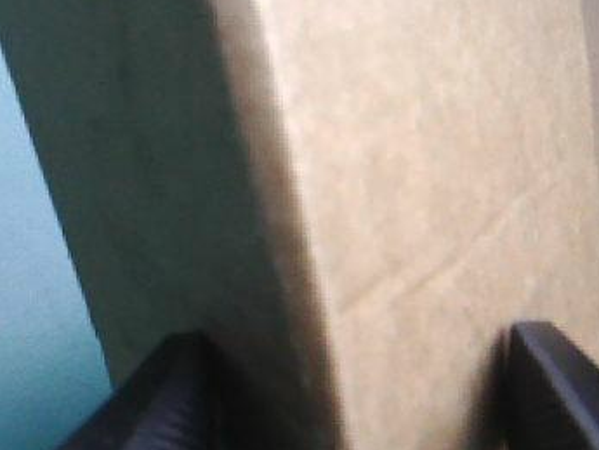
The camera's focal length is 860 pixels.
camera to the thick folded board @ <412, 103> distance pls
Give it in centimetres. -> 10.8 centimetres from the camera.
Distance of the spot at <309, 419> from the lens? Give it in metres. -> Roughly 0.099 metres from the viewpoint.
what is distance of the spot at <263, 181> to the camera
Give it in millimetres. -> The camera is 89 millimetres from the spot at <263, 181>.
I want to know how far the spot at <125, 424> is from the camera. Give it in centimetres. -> That's 9.4 centimetres.
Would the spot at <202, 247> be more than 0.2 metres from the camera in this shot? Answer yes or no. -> no
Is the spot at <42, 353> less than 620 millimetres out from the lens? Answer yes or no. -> yes
